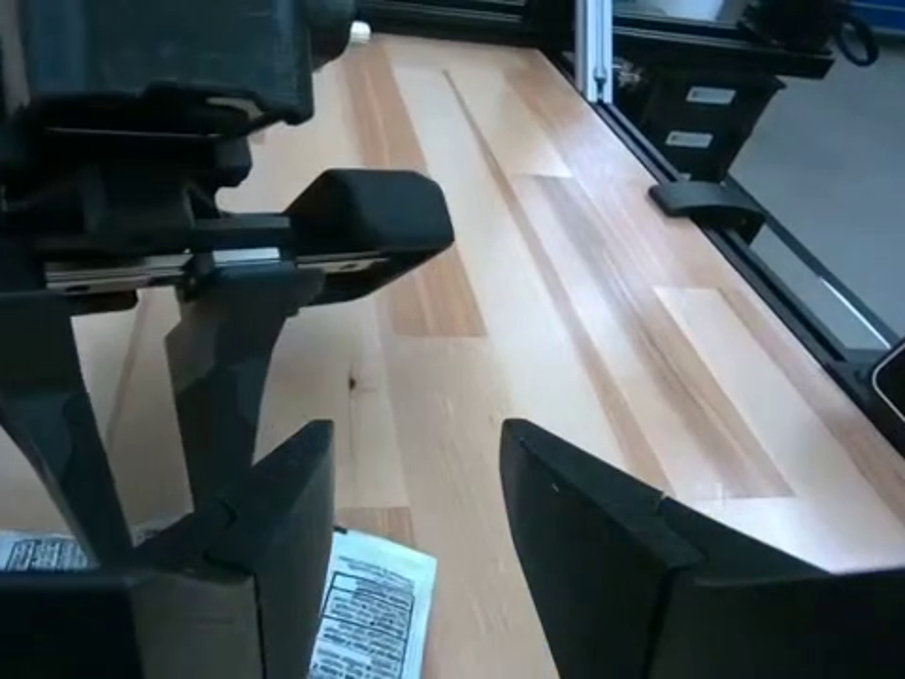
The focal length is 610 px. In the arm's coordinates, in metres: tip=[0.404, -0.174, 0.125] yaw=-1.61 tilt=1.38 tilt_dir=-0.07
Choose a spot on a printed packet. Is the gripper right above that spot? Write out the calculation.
Printed packet: at (372, 604)
Spot straight below the gripper: (368, 664)
Offset right in the picture ≈ 0.000 m
Offset up in the picture ≈ 0.014 m
Picture right, in the arm's axes = (cos(yaw), sin(yaw)) = (cos(-1.61), sin(-1.61)) = (-0.039, -0.999)
Picture up, in the arm's axes = (-sin(yaw), cos(yaw)) = (0.999, -0.039)
Move = offset right × picture right + offset up × picture up = 0.000 × (-0.039, -0.999) + 0.014 × (0.999, -0.039) = (0.014, -0.001) m
New position = tip + move = (0.404, -0.174) + (0.014, -0.001) = (0.418, -0.175) m
Length of the move = √(0.014² + (-0.001)²) = 0.014 m
Lined up (within 0.02 m)? 0.014 < 0.02, so yes
